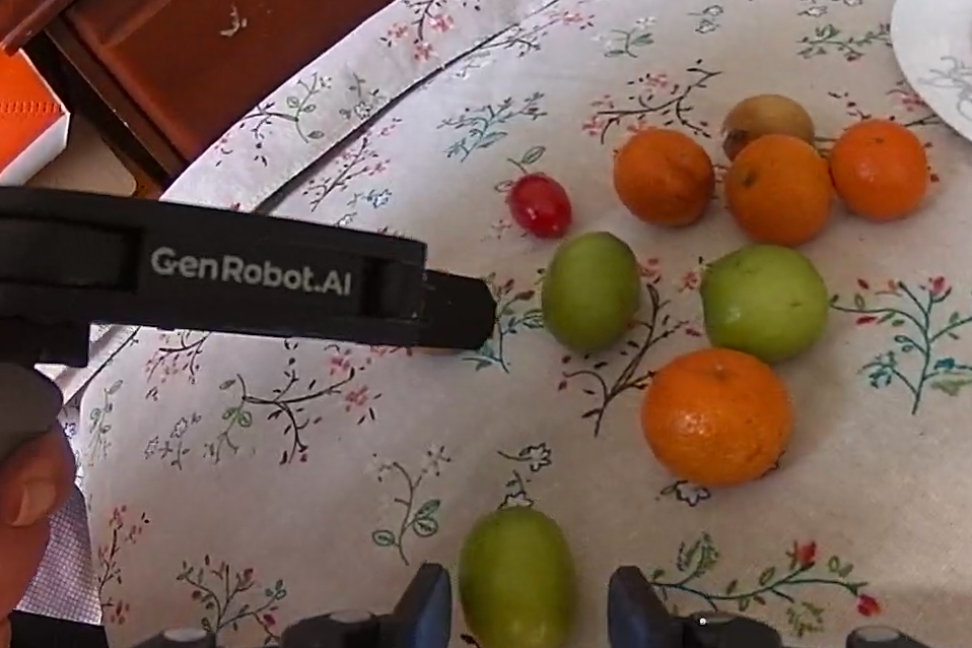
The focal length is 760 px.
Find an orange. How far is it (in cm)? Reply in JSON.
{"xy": [715, 416], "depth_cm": 16.4}
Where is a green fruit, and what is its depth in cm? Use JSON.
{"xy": [518, 577], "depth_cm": 14.2}
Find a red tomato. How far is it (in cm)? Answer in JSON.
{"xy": [541, 206], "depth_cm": 25.0}
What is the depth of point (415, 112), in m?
0.356
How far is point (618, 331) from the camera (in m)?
0.210
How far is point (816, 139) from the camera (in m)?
0.232
